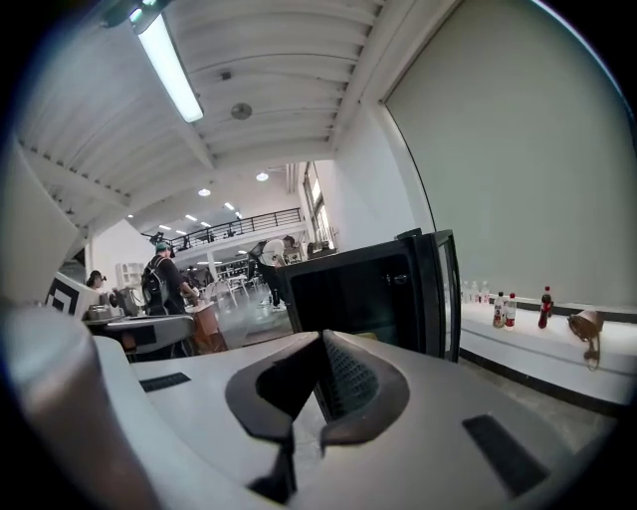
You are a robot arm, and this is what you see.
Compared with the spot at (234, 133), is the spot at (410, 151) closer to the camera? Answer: yes
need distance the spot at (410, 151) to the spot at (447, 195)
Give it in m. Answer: The distance is about 0.65 m.
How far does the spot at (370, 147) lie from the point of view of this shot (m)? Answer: Estimated at 1.59 m.
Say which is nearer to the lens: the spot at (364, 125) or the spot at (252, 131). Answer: That's the spot at (364, 125).
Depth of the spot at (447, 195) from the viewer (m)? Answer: Close to 1.10 m.
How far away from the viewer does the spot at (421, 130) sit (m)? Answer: The depth is 1.09 m.
